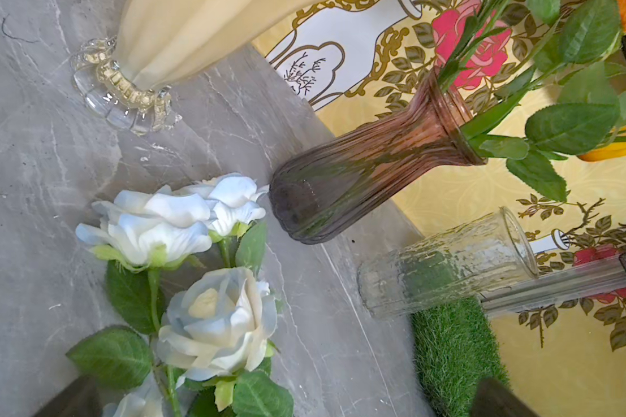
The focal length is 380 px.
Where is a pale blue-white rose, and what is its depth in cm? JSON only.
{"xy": [218, 326], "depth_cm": 23.0}
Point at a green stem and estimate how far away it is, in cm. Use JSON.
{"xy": [169, 389], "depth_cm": 26.6}
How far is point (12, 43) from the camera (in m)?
0.29
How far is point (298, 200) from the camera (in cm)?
43.1
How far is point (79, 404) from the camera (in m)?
0.09
